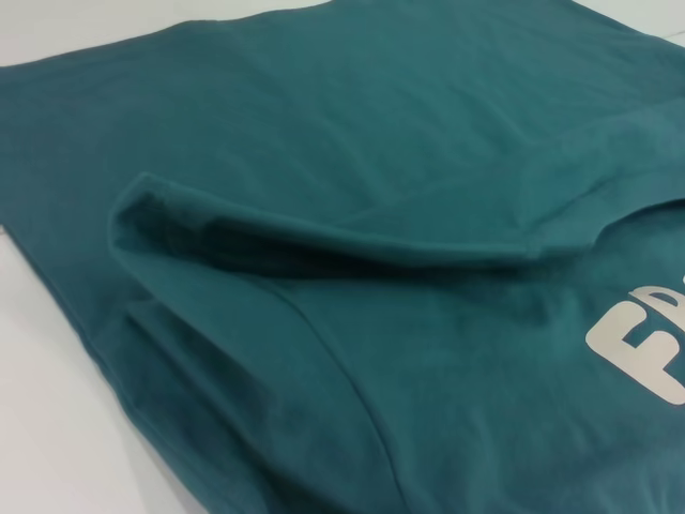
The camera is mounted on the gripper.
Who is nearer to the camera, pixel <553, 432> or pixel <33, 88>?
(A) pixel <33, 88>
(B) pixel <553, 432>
(B)
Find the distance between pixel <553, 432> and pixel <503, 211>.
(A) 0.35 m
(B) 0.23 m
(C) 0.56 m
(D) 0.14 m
(D)
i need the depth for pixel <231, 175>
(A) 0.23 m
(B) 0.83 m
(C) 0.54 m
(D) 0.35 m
(D)
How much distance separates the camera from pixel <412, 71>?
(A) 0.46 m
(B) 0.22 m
(A)
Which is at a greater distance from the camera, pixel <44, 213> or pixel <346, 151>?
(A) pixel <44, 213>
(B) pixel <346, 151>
(B)
